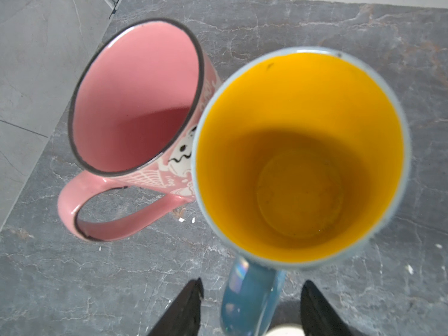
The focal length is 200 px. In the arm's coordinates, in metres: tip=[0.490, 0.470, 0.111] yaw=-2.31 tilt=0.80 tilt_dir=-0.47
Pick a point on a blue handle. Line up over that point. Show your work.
Blue handle: pixel (249, 305)
Going straight down, the gripper lands at: (248, 289)
Offset right in the image ~ 0.003 m
Offset up in the image ~ -0.004 m
Image right, in the arm's axes = (cos(yaw), sin(yaw)) = (cos(-2.31), sin(-2.31)) = (-0.674, -0.739)
Image up, in the arm's axes = (-sin(yaw), cos(yaw)) = (0.739, -0.674)
Move = offset right * image right + offset up * image up = 0.003 * (-0.674, -0.739) + (-0.004) * (0.739, -0.674) = (-0.005, 0.000) m
New position = tip + move = (0.490, 0.470) + (-0.005, 0.000) = (0.485, 0.470) m
Distance to move = sqrt((-0.005)**2 + 0.000**2) = 0.005 m
Lined up already (within 0.02 m)? 0.005 < 0.02, so yes
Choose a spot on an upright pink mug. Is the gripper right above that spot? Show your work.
Upright pink mug: pixel (135, 97)
Going straight down, the gripper lands at: (248, 289)
Offset right in the image ~ -0.082 m
Offset up in the image ~ 0.111 m
Image right, in the arm's axes = (cos(yaw), sin(yaw)) = (cos(-2.31), sin(-2.31)) = (-0.674, -0.739)
Image up, in the arm's axes = (-sin(yaw), cos(yaw)) = (0.739, -0.674)
Move = offset right * image right + offset up * image up = -0.082 * (-0.674, -0.739) + 0.111 * (0.739, -0.674) = (0.137, -0.014) m
New position = tip + move = (0.490, 0.470) + (0.137, -0.014) = (0.627, 0.456) m
Distance to move = sqrt(0.137**2 + (-0.014)**2) = 0.138 m
Lined up (within 0.02 m)? 0.138 >= 0.02, so no
